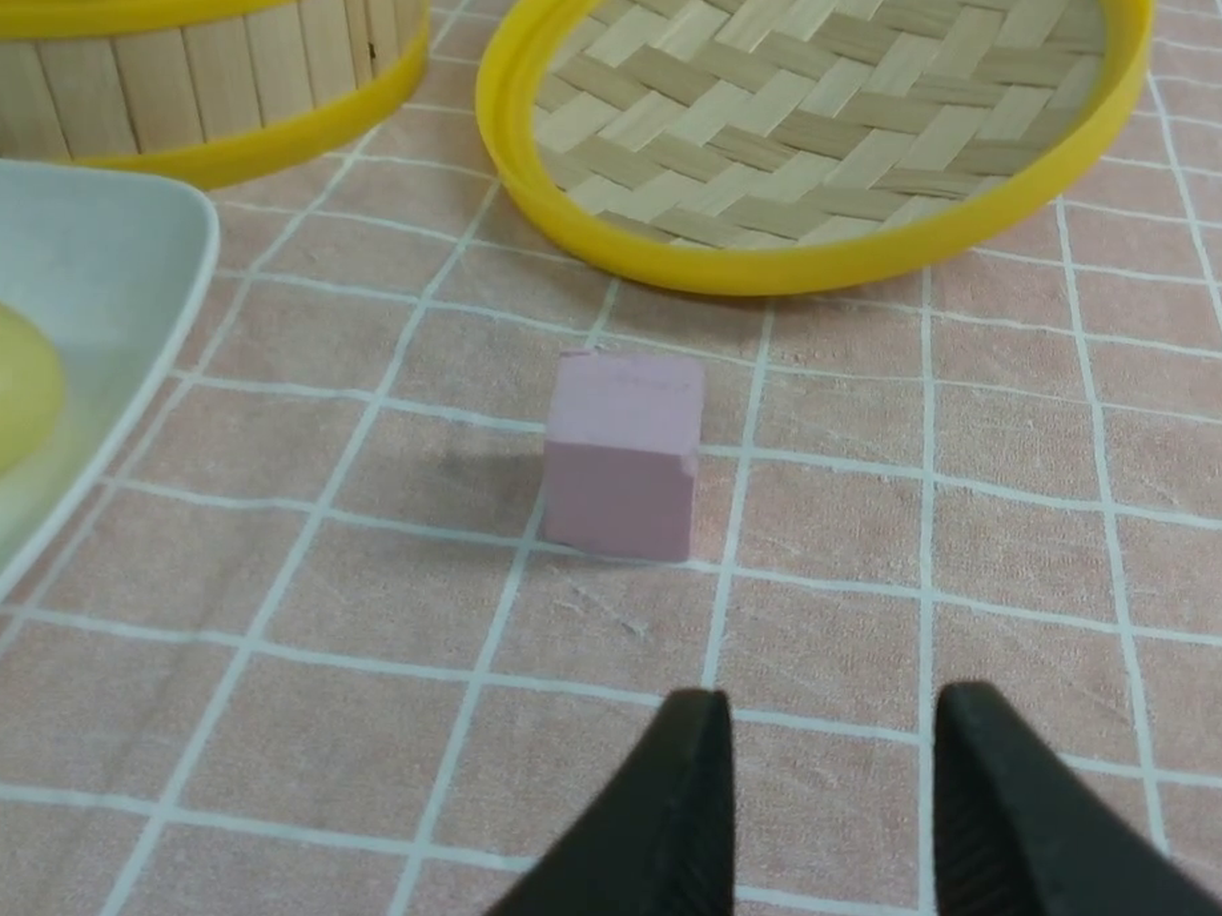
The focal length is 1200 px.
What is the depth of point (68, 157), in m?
0.360
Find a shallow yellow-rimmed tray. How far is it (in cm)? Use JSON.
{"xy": [772, 127], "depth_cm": 42.0}
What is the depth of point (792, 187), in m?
0.396
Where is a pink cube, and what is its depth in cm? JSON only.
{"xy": [624, 424], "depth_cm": 26.9}
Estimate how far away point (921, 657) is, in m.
0.275
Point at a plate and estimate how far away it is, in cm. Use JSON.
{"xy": [85, 244], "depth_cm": 33.3}
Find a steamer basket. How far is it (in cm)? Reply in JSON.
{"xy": [192, 71], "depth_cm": 35.9}
